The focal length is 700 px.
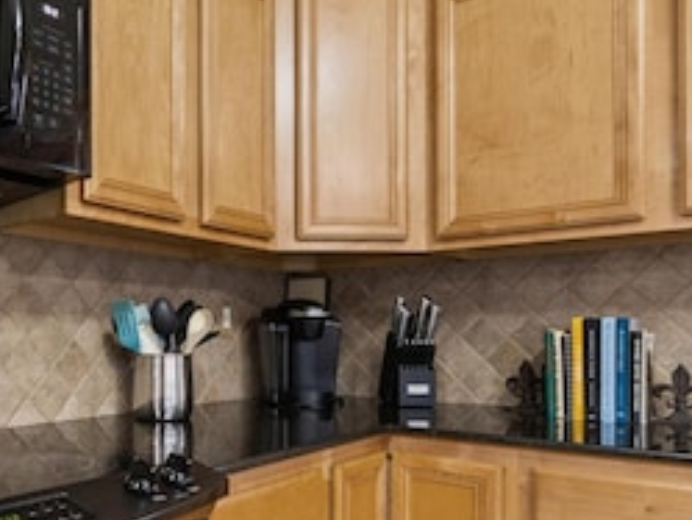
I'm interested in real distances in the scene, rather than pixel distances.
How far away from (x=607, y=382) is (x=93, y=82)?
1573 millimetres

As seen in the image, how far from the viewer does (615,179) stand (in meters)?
2.03

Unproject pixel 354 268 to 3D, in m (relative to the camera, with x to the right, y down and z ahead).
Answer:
(0.00, 0.04, 2.64)

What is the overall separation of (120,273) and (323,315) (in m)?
0.65

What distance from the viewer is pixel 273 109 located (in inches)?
82.4

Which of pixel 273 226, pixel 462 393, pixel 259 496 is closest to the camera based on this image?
pixel 259 496

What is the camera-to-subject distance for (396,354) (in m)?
2.24

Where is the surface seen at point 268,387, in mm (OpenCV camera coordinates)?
(-266, 424, 2294)

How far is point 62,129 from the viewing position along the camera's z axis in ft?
4.12

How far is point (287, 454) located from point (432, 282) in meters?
1.23

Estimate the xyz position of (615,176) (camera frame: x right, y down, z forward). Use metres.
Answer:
(0.61, -0.18, 2.03)

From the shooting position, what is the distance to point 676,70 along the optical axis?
6.54 feet

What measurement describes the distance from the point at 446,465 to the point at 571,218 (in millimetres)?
717

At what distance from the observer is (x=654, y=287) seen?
7.48ft

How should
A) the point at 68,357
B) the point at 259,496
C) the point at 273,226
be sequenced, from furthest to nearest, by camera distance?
1. the point at 273,226
2. the point at 68,357
3. the point at 259,496

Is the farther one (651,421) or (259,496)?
(651,421)

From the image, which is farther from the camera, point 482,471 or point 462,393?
point 462,393

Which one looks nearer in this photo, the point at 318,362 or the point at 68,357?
the point at 68,357

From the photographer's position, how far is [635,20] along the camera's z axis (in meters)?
2.03

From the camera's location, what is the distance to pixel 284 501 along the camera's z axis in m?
1.44

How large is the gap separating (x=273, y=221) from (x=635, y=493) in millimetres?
1083

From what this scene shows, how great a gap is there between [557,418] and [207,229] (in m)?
1.11

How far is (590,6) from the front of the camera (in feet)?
6.87
